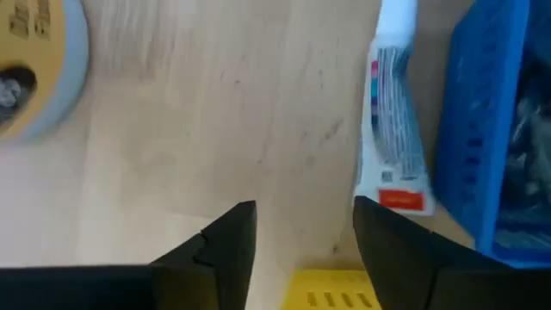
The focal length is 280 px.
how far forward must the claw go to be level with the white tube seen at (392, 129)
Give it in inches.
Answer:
Around 1.0 inches forward.
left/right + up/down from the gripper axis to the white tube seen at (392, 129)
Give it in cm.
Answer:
It's 4.1 centimeters to the right and 2.5 centimeters up in the gripper's frame.
